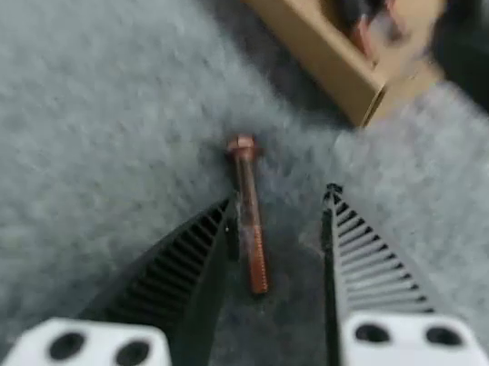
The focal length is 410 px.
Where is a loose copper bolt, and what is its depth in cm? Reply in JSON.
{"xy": [248, 234], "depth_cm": 19.5}
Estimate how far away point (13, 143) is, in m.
0.215
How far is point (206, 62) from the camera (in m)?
0.247
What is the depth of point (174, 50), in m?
0.251
